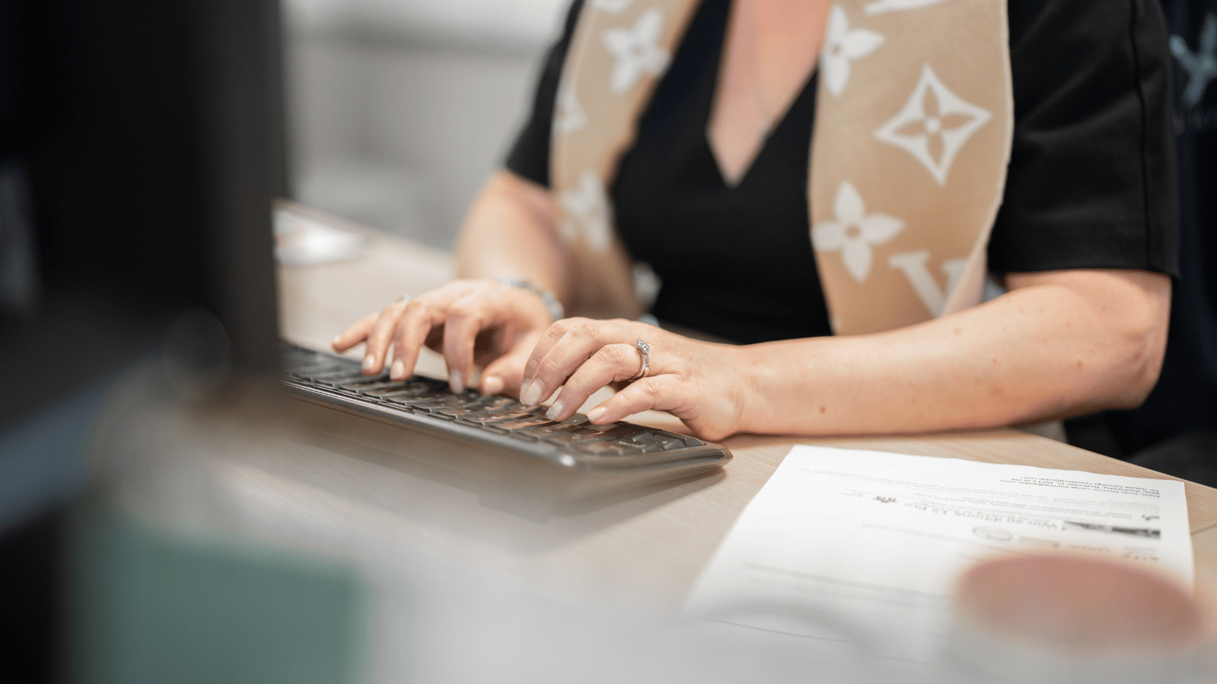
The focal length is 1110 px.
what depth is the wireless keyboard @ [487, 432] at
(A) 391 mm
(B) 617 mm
(B)

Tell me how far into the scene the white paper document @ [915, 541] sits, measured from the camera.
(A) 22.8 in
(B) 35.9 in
(A)

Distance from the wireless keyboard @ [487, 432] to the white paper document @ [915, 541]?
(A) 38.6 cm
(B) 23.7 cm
(B)

